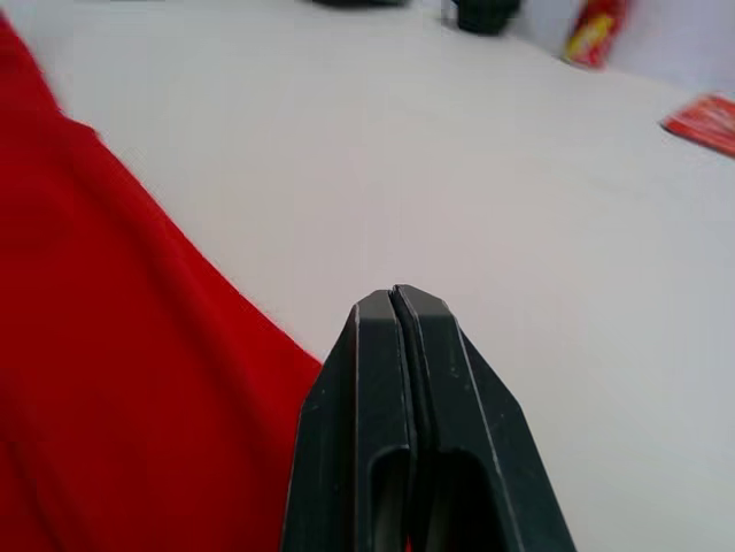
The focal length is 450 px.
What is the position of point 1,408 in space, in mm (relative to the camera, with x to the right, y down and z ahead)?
(-102, 38, 124)

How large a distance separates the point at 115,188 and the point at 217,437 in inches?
5.35

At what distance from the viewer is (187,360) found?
14.3 centimetres

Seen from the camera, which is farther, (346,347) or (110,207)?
(110,207)

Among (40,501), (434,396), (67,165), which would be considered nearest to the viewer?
(434,396)

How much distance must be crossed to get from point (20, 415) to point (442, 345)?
12.4cm

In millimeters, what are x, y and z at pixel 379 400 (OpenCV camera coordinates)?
(2, 17, 61)

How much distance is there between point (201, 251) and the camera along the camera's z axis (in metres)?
0.192

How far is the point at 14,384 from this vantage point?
13.0 cm

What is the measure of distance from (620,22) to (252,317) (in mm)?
578

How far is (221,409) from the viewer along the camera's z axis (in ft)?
0.431

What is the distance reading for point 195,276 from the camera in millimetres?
172

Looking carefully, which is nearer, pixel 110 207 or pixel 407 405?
pixel 407 405

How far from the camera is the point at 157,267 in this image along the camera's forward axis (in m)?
0.171

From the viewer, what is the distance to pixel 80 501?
0.109 m

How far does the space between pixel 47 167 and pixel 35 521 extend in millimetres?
171

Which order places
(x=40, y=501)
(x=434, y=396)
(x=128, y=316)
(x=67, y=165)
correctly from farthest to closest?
(x=67, y=165) → (x=128, y=316) → (x=40, y=501) → (x=434, y=396)

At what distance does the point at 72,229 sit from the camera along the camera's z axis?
18.5 cm

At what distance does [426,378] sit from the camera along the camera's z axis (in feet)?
0.209

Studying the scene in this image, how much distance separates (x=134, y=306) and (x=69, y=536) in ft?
0.244

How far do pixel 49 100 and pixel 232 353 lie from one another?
0.755 ft

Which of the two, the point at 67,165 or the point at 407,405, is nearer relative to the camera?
the point at 407,405

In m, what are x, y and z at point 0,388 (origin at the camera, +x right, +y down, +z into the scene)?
(-0.106, 0.033, 0.129)
